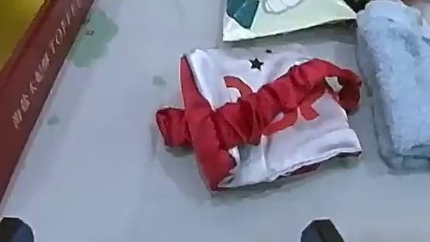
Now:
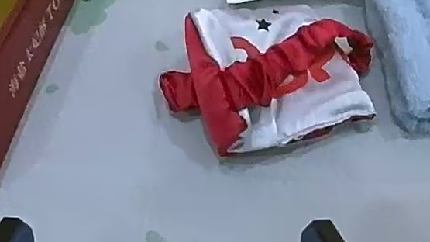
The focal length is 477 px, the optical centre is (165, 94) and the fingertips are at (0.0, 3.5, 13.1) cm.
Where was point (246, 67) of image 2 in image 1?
[237, 108]
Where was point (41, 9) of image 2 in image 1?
[45, 43]
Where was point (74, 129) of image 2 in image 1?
[74, 160]
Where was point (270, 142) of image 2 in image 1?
[258, 178]
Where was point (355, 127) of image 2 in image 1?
[342, 164]
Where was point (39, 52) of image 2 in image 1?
[41, 85]
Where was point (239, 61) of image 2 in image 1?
[230, 103]
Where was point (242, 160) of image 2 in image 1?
[233, 194]
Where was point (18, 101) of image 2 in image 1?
[21, 132]
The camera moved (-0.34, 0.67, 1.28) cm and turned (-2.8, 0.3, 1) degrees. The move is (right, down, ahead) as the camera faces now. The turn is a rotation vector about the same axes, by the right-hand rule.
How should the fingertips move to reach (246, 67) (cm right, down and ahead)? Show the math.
Match in image 1: (237, 108)
Lens distortion: too large to triangulate
Depth ≈ 19.8 cm
Right of the camera = (x − centre x) × depth ÷ focal length = (246 − 165) × 19.8 ÷ 477 = 3.4 cm
Down from the camera = (y − centre y) × depth ÷ focal length = (67 − 94) × 19.8 ÷ 477 = -1.1 cm
From the fingertips = (right, down, depth) − fingertips = (3.4, -1.1, 19.8) − (0.0, 3.5, 13.1) = (3.4, -4.6, 6.7) cm
Would closing now pinch that exact spot? no
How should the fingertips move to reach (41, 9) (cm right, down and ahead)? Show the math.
Match in image 1: (45, 43)
Lens distortion: too large to triangulate
Depth ≈ 26.2 cm
Right of the camera ≈ -7.1 cm
Down from the camera ≈ -4.8 cm
From the fingertips = (right, down, depth) − fingertips = (-7.1, -4.8, 26.2) − (0.0, 3.5, 13.1) = (-7.1, -8.3, 13.1) cm
Would closing now pinch that exact spot? no
